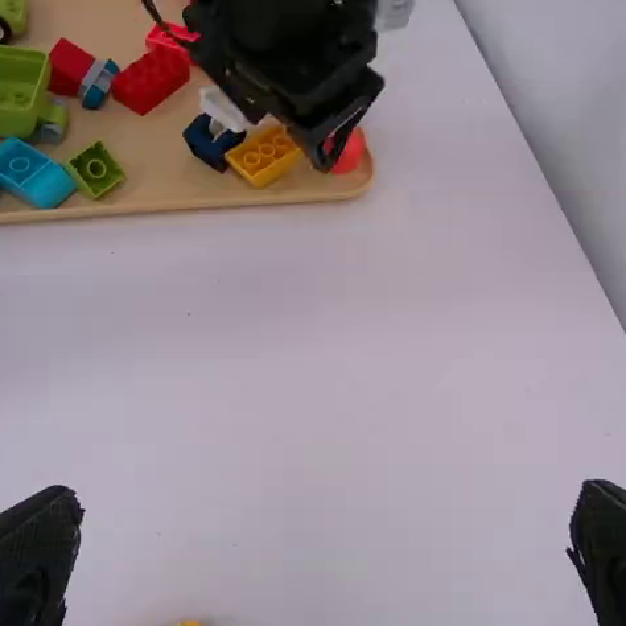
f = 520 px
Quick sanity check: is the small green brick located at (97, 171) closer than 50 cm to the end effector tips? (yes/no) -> yes
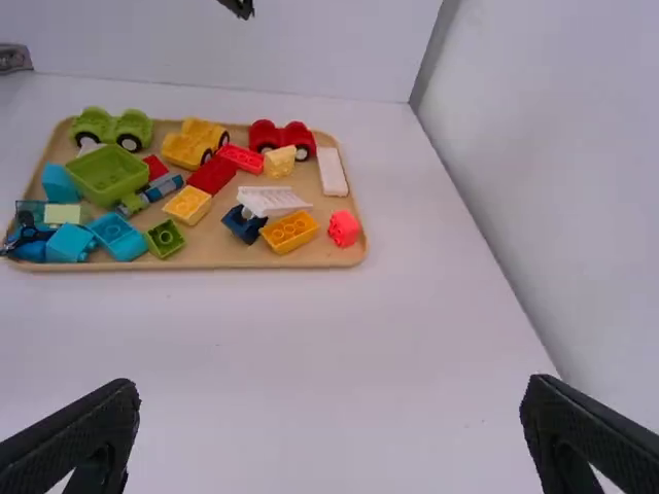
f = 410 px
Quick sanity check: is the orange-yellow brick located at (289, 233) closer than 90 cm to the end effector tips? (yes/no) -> yes
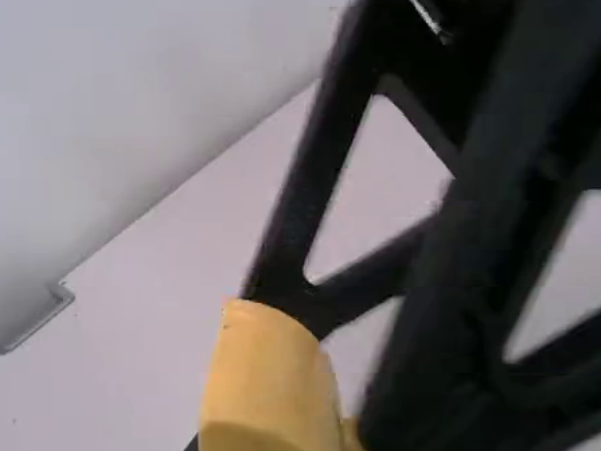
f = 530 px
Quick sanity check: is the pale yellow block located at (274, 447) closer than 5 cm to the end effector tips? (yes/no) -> yes
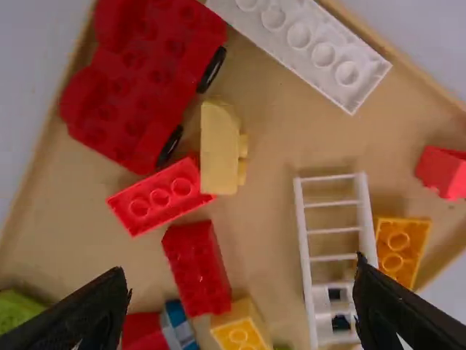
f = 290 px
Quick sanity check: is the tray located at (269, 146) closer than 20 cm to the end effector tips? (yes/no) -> yes
